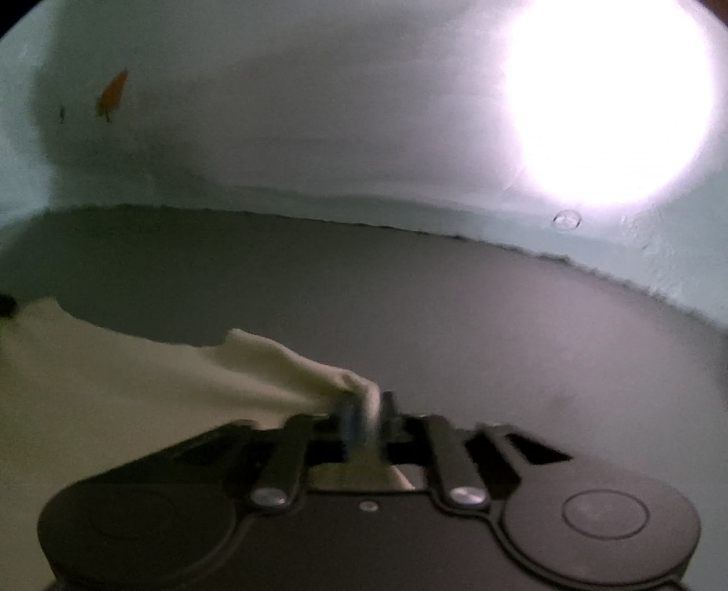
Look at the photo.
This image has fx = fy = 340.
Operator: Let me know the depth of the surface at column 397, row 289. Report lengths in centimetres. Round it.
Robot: The camera is separated from the surface at column 397, row 289 by 24 centimetres.
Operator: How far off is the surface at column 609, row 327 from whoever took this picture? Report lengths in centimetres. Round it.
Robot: The surface at column 609, row 327 appears at a camera distance of 23 centimetres.
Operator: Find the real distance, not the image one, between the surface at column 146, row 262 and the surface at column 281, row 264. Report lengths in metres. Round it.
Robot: Straight-line distance, the surface at column 146, row 262 to the surface at column 281, row 264: 0.13 metres.
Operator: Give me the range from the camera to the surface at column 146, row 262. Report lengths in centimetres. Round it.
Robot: Along the camera's viewing axis, the surface at column 146, row 262 is 25 centimetres out.
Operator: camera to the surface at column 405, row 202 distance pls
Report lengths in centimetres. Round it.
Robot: In this image, the depth of the surface at column 405, row 202 is roughly 29 centimetres.
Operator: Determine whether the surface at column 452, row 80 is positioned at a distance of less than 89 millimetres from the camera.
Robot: no
